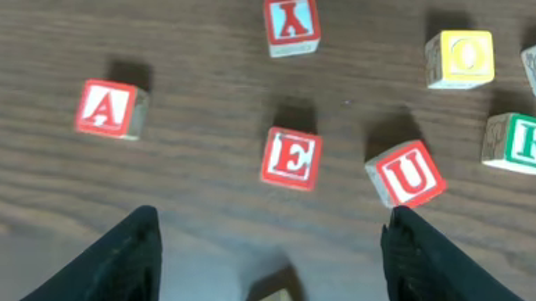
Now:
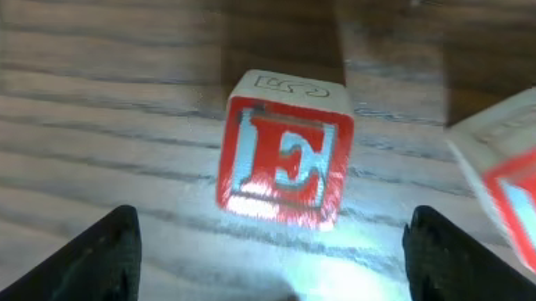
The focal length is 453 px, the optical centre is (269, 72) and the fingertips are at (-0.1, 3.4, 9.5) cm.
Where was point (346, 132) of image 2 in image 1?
[319, 146]
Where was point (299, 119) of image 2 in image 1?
[299, 138]
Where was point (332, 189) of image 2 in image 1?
[312, 172]
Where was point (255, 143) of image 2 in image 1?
[280, 148]
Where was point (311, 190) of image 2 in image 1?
[303, 172]
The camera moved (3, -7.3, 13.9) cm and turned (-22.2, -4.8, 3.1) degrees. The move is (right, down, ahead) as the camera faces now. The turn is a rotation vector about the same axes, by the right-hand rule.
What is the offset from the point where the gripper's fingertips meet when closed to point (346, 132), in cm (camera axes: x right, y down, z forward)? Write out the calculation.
Same point in image 1: (319, 146)
Lens distortion: small
Corrected for the turn = (319, 146) rotated by (22.2, 4.8, -3.1) degrees = (358, -36)
Shift in y = -36 - 132 = -168 px
Pixels from centre = -36 - 72 = -108 px
Depth = (focal length * move down - pixels from centre * move ahead) / shift = (453 * (-7.3) - (-108) * 13.9) / (-168) = (-3306.9 - (-1501.2)) / (-168) = -1805.7 / (-168) = 10.7 cm
Right of the camera = (x - centre x) * depth / focal length = (346 - 269) * 10.7 / 453 = 1.8 cm
Down from the camera = (y - centre y) * depth / focal length = (132 - 72) * 10.7 / 453 = 1.4 cm
From the fingertips = (right, down, depth) - fingertips = (1.8, 1.4, 10.7) - (-0.1, 3.4, 9.5) = (1.9, -2.0, 1.2) cm
Between the fingers? no
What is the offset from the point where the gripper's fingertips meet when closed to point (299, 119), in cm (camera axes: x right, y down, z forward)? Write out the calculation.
Same point in image 1: (299, 138)
Lens distortion: small
Corrected for the turn = (299, 138) rotated by (22.2, 4.8, -3.1) degrees = (338, -43)
Shift in y = -43 - 119 = -162 px
Pixels from centre = -43 - 72 = -115 px
Depth = (focal length * move down - pixels from centre * move ahead) / shift = (453 * (-7.3) - (-115) * 13.9) / (-162) = (-3306.9 - (-1598.5)) / (-162) = -1708.4 / (-162) = 10.5 cm
Right of the camera = (x - centre x) * depth / focal length = (299 - 269) * 10.5 / 453 = 0.7 cm
Down from the camera = (y - centre y) * depth / focal length = (119 - 72) * 10.5 / 453 = 1.1 cm
From the fingertips = (right, down, depth) - fingertips = (0.7, 1.1, 10.5) - (-0.1, 3.4, 9.5) = (0.8, -2.3, 1.0) cm
Between the fingers? no
